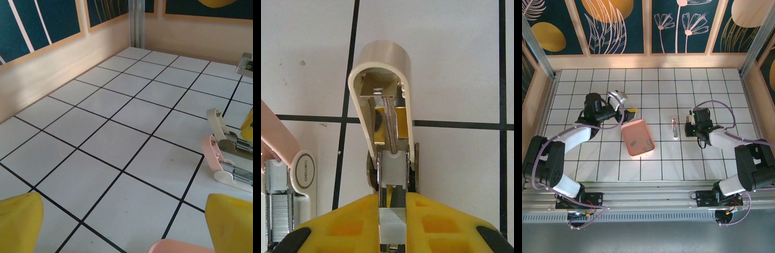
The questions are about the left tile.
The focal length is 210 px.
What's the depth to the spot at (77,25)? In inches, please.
21.9 in.
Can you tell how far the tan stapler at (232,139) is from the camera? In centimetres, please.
I'd estimate 35.2 cm.
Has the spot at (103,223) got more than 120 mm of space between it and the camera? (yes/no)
yes
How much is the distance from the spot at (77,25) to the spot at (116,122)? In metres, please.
My estimate is 0.310 m.
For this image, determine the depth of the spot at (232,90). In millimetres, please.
Its depth is about 512 mm.
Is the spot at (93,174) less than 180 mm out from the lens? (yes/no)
no
